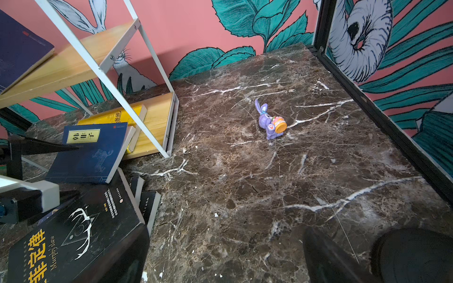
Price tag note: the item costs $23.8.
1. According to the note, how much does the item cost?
$23.8
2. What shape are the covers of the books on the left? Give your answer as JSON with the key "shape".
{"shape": "rectangular"}
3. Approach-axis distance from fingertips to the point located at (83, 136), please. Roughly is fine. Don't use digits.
twenty-seven centimetres
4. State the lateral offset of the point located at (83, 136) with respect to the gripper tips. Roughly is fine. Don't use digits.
left: thirty-three centimetres
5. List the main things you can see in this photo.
books, shelf, small purple toy, marble-patterned floor, leafy mural
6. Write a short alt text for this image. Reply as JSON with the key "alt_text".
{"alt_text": "A small purple toy on a dark marble-patterned floor, with books and a shelf on the left and a pink wall with teal leaves behind"}
